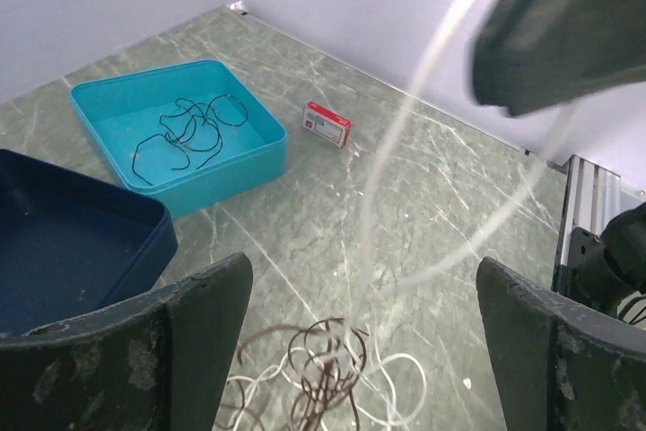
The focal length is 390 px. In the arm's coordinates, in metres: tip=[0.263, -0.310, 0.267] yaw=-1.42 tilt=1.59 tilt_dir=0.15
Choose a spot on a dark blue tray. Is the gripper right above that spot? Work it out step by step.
Dark blue tray: pixel (80, 242)
Going straight down, the gripper lands at: (305, 420)
Offset right in the image ~ -0.243 m
Offset up in the image ~ 0.143 m
Image right, in the arm's axes = (cos(yaw), sin(yaw)) = (cos(-1.42), sin(-1.42)) = (0.150, -0.989)
Image up, in the arm's axes = (-sin(yaw), cos(yaw)) = (0.989, 0.150)
Move = offset right * image right + offset up * image up = -0.243 * (0.150, -0.989) + 0.143 * (0.989, 0.150) = (0.105, 0.262) m
Target = tip + move = (0.263, -0.310) + (0.105, 0.262) = (0.368, -0.048) m
Length of the move = sqrt(0.105**2 + 0.262**2) = 0.282 m
Lined up (within 0.02 m)? 0.282 >= 0.02, so no
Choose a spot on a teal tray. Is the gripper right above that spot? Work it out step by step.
Teal tray: pixel (228, 175)
Going straight down, the gripper lands at: (305, 420)
Offset right in the image ~ -0.122 m
Offset up in the image ~ 0.236 m
Image right, in the arm's axes = (cos(yaw), sin(yaw)) = (cos(-1.42), sin(-1.42)) = (0.150, -0.989)
Image up, in the arm's axes = (-sin(yaw), cos(yaw)) = (0.989, 0.150)
Move = offset right * image right + offset up * image up = -0.122 * (0.150, -0.989) + 0.236 * (0.989, 0.150) = (0.215, 0.156) m
Target = tip + move = (0.263, -0.310) + (0.215, 0.156) = (0.478, -0.154) m
Length of the move = sqrt(0.215**2 + 0.156**2) = 0.266 m
Lined up (within 0.02 m)? 0.266 >= 0.02, so no
